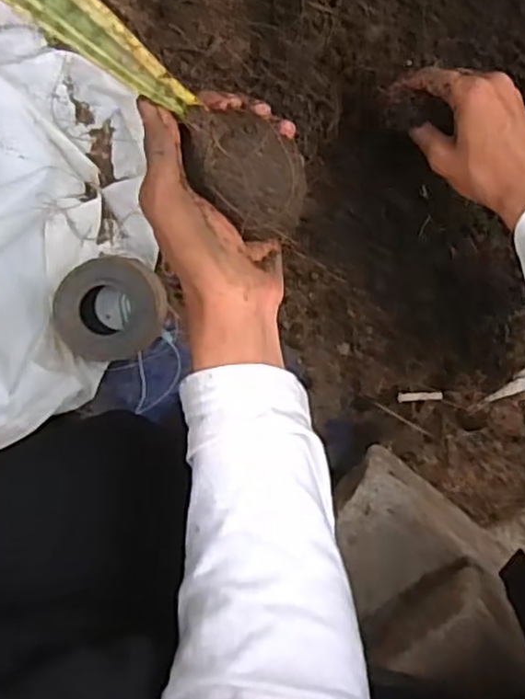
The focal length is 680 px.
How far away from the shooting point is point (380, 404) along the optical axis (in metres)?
0.624

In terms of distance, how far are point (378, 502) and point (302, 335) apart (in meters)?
0.152

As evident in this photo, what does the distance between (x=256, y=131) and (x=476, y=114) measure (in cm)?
16.5

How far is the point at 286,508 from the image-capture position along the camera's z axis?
1.211 ft

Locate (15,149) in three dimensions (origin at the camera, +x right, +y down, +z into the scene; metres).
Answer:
(-0.206, -0.171, 0.583)

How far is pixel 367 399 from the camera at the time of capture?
63.9 cm

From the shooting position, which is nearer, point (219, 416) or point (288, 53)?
point (219, 416)

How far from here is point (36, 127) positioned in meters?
0.584

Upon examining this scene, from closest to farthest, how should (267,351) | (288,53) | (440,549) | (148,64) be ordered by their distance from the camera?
(148,64)
(267,351)
(288,53)
(440,549)

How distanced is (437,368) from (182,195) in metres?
0.317

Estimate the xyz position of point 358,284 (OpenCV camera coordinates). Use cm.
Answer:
(8.0, -5.5, 55.6)

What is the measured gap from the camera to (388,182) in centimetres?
54.4

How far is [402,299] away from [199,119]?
0.836 feet

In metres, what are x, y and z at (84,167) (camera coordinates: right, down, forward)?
(-0.156, -0.163, 0.608)

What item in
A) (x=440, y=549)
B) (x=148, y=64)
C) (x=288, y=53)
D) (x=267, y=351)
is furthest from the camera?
(x=440, y=549)

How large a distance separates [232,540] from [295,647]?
0.056m

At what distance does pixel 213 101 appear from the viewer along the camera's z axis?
371 millimetres

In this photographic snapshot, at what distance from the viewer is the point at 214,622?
351 mm

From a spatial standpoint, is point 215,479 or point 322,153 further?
point 322,153

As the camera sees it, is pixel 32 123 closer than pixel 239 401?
No

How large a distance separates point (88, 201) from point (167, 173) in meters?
0.266

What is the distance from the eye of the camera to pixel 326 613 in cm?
35.8

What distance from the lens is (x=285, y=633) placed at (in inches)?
13.72
